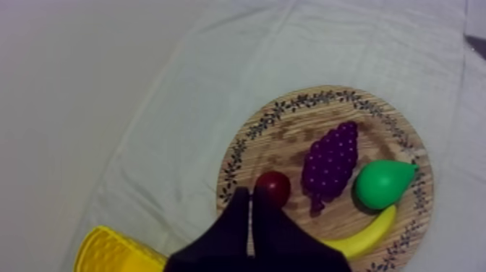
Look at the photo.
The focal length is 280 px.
would the grapes at (330,162) be more than 1.3 inches across
Yes or no?
yes
How far away does the grapes at (330,162) sit from the point where this was shot? Round it. Tell me briefly.
Around 14 inches.
